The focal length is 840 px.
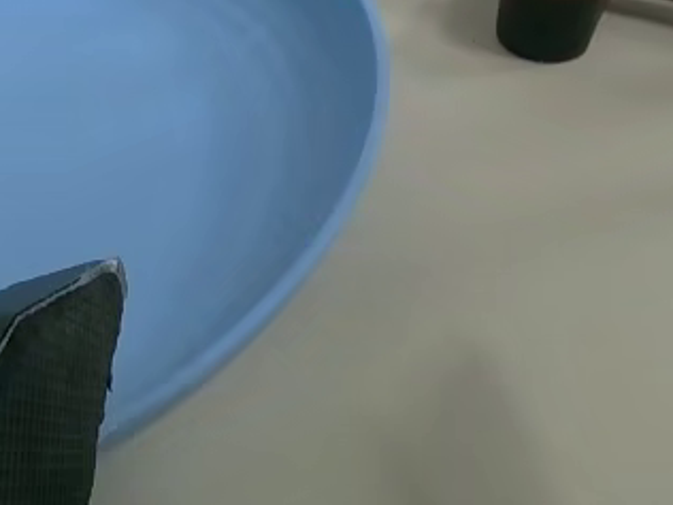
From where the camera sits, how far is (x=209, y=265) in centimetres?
15.8

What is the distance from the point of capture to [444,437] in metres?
0.141

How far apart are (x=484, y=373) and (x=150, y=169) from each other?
3.25 inches

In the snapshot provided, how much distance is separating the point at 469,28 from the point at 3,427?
0.182 meters

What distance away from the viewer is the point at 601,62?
214 millimetres

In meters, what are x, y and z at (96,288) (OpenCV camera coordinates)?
(-0.027, 0.004, 0.095)

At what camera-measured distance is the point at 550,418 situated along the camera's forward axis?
0.142 meters

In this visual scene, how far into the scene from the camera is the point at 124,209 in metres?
0.171

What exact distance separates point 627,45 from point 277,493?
15.2 centimetres

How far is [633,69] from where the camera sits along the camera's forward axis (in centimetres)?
21.2

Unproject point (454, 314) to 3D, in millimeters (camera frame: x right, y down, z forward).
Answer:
(22, 11, 157)

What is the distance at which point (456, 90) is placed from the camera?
0.206 metres

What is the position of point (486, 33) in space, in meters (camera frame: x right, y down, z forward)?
(0.040, -0.059, 0.222)

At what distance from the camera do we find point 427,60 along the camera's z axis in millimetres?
214

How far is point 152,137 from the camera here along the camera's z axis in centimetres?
18.7

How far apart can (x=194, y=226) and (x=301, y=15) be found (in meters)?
0.066

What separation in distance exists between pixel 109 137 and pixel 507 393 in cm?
10.3
